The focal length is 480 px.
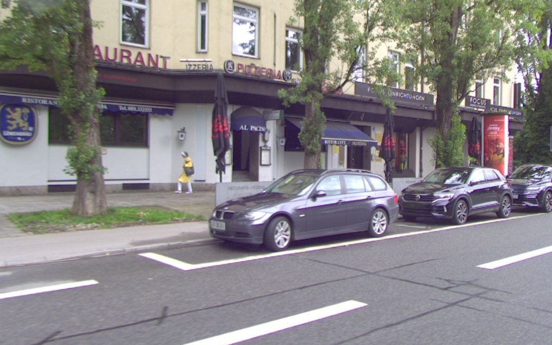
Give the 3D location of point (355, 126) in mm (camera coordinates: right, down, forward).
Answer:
(4290, -2375, 25368)

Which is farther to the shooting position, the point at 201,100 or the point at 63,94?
the point at 201,100

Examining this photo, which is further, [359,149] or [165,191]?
[359,149]

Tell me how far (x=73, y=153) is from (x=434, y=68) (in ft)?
46.9

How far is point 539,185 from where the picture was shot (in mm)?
15601

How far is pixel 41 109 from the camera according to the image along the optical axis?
17.3m

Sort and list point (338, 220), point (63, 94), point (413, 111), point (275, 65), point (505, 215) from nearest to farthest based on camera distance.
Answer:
1. point (338, 220)
2. point (63, 94)
3. point (505, 215)
4. point (275, 65)
5. point (413, 111)

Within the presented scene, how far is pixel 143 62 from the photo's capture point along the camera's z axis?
1931 cm

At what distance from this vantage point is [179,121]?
20151 mm

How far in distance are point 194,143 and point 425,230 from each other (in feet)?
38.0

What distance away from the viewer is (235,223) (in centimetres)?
854

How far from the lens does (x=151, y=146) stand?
64.7ft

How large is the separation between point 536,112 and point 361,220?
134ft

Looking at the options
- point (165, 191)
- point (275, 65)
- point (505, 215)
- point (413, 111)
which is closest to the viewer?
point (505, 215)

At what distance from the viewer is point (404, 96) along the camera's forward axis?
27582 mm

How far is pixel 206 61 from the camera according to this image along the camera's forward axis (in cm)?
1881

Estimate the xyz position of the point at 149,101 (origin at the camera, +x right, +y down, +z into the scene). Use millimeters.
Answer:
(-5080, -2764, 19416)

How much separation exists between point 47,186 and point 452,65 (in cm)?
1638

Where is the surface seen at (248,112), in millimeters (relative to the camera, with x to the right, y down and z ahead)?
(-1139, -2409, 20115)

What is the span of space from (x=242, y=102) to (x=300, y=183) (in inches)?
404

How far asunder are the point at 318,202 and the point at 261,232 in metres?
1.38

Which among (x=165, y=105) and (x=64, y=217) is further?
(x=165, y=105)

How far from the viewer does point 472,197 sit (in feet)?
42.0
